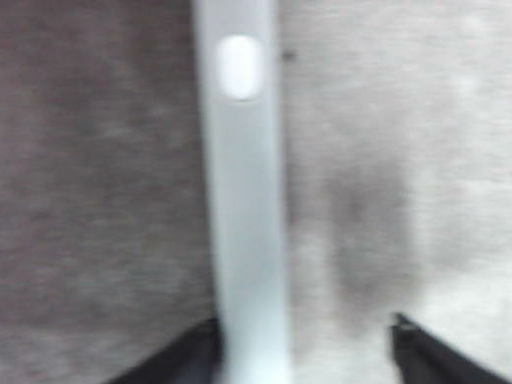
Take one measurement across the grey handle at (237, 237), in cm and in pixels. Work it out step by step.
Physical span ≈ 2.0 cm
Endpoints: (212, 239), (284, 235)
Span in the image = √((284 − 212)² + (239 − 235)²) = 72 px
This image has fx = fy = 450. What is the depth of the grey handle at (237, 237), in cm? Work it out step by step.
Distance from the camera = focal length × physical span ÷ span in the image = 450 × 2.0 ÷ 72 = 12.5 cm
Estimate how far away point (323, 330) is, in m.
0.146
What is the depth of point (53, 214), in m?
0.119
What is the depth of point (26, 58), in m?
0.116
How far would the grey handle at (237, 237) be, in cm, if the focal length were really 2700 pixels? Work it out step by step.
Distance from the camera = focal length × physical span ÷ span in the image = 2700 × 2.0 ÷ 72 = 75.0 cm
